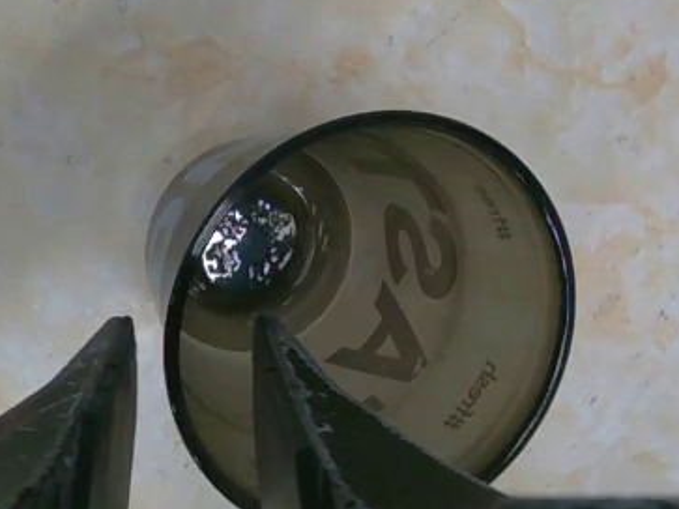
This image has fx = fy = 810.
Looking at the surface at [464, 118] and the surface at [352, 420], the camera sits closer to the surface at [352, 420].
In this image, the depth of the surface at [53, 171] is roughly 21.9 cm.
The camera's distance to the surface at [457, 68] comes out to 26.5 cm.
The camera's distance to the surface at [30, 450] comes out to 8.2 cm.
